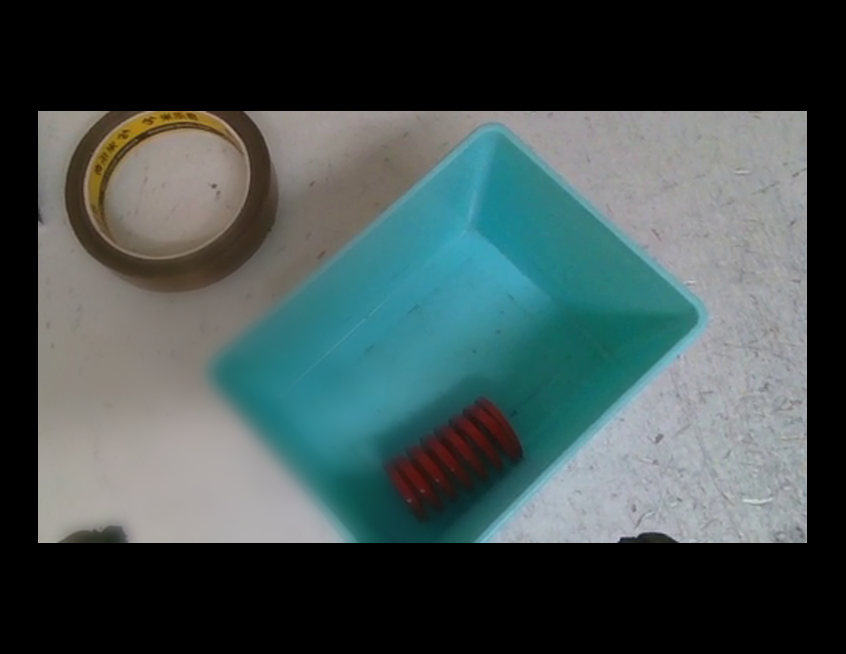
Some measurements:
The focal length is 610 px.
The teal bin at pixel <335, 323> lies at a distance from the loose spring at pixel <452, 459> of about 76 mm.
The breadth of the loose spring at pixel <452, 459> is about 28 mm.
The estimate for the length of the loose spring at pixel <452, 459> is 51 mm.
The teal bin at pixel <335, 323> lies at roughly 263 mm from the camera.
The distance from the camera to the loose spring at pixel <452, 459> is 239 mm.
